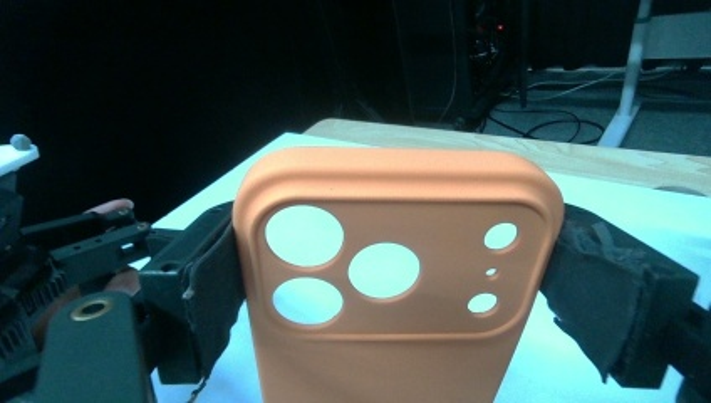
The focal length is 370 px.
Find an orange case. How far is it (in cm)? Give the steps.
Location: (406, 348)
Endpoints: (243, 275), (540, 275)
Span in the image = 540 - 243 = 297 px
True span ≈ 6.8 cm
Distance = focal length * true span / span in the image = 370 * 6.8 / 297 = 8.5 cm
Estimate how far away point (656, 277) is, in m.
0.060
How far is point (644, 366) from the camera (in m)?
0.067
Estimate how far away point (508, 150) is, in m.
0.476
